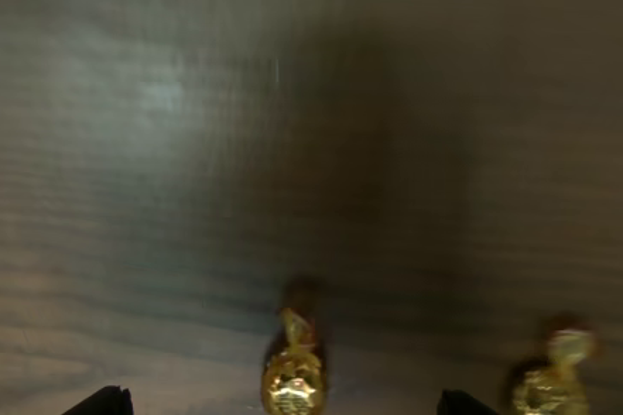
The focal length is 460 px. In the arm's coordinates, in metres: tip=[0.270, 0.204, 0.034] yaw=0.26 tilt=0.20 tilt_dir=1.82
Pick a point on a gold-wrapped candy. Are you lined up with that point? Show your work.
Gold-wrapped candy: at (293, 383)
Going straight down, the gripper lands at: (293, 308)
Offset right in the picture ≈ 0.000 m
Offset up in the picture ≈ -0.020 m
Picture right, in the arm's axes = (cos(yaw), sin(yaw)) = (cos(0.26), sin(0.26)) = (0.966, 0.257)
Picture up, in the arm's axes = (-sin(yaw), cos(yaw)) = (-0.257, 0.966)
Move = offset right * picture right + offset up * picture up = 0.000 * (0.966, 0.257) + (-0.020) * (-0.257, 0.966) = (0.005, -0.019) m
Target = tip + move = (0.270, 0.204) + (0.005, -0.019) = (0.275, 0.185) m
Distance to move = sqrt(0.005^2 + (-0.019)^2) = 0.01965 m
Lined up (within 0.02 m)? 0.01965 < 0.02, so yes
